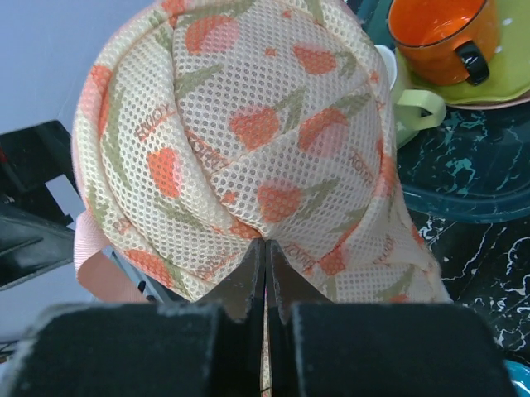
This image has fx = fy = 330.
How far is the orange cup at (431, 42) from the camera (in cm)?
33.0
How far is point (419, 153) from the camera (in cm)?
37.7
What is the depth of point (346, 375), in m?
0.029
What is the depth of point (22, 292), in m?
0.691
